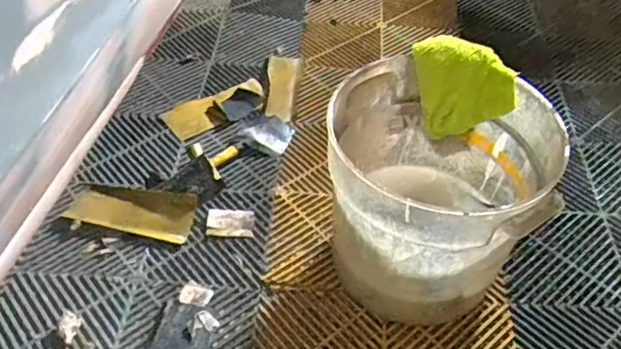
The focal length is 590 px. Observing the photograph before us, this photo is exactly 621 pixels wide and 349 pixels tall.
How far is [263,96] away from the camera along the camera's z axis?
119.3 cm

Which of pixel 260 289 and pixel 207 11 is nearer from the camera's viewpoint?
pixel 260 289

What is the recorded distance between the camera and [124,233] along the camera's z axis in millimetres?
972

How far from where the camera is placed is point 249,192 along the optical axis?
3.378 feet

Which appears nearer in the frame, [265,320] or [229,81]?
[265,320]

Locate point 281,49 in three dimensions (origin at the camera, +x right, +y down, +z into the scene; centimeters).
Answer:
(-6.3, -27.2, 128.2)

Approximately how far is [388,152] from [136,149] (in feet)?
1.555

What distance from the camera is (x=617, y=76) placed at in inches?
42.42

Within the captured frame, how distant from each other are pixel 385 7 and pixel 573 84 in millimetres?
451

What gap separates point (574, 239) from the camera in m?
0.972

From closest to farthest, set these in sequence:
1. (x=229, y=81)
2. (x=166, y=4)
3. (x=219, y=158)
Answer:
1. (x=166, y=4)
2. (x=219, y=158)
3. (x=229, y=81)

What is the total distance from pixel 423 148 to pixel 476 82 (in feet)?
0.565

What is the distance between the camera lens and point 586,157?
107.9cm

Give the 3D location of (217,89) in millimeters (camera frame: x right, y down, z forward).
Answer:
(-192, -176, 1218)

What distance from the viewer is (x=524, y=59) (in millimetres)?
1319

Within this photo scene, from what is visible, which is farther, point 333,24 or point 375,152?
point 333,24

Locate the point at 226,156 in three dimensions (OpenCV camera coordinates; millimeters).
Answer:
(-151, -33, 1053)

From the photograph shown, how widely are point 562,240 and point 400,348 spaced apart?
335 millimetres

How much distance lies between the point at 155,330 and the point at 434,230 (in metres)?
0.438

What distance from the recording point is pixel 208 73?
4.092ft

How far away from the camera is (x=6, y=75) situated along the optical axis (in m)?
0.520

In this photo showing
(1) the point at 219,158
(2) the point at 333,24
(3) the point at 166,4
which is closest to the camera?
(3) the point at 166,4

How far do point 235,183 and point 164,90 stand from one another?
1.006ft
